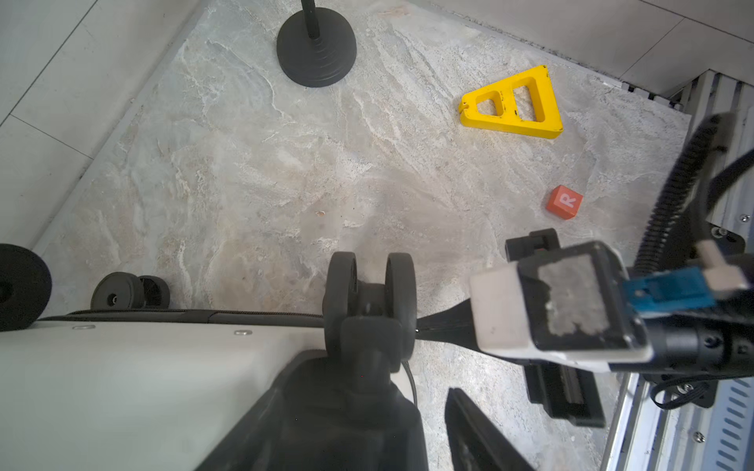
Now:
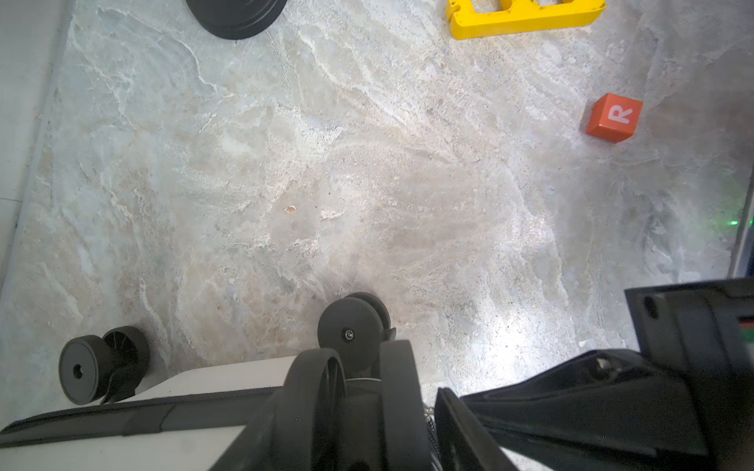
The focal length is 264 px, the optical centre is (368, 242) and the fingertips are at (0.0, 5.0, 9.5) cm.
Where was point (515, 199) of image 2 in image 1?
[491, 243]
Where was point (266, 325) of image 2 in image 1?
[280, 300]
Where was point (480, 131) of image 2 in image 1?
[471, 190]
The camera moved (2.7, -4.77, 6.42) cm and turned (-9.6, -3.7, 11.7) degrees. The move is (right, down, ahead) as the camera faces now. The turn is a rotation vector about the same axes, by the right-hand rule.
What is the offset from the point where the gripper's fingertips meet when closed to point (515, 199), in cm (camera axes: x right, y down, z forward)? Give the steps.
Same point in image 1: (491, 243)
Lens distortion: small, but non-square pixels can throw off triangulation
Depth ≈ 24.8 cm
Right of the camera ≈ 13.9 cm
Down from the camera ≈ -3.8 cm
Offset = (right, down, depth) − fingertips = (13.9, -3.8, 24.8) − (0.0, 5.0, 9.5) = (13.9, -8.8, 15.3) cm
If I closed now, would that point be between the fingertips? no
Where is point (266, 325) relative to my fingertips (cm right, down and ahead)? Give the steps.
Same point in image 1: (280, 300)
Lens distortion: small
Without the rotation = (280, 300) rotated by (9.6, 3.7, -11.7) degrees = (309, 269)
Parallax in y = 269 − 325 = -56 px
Pixels from centre = 269 − 242 = 27 px
Depth = (focal length × move down − pixels from centre × move ahead) / parallax = (264 × (-4.77) − 27 × 6.42) / (-56) = (-1259.28 − 173.34) / (-56) = -1432.62 / (-56) = 25.6 cm
Right of the camera ≈ -9.9 cm
Down from the camera ≈ 7.4 cm
Offset = (right, down, depth) − fingertips = (-9.9, 7.4, 25.6) − (0.0, 5.0, 9.5) = (-9.9, 2.4, 16.1) cm
If I closed now, would that point be between the fingertips? no
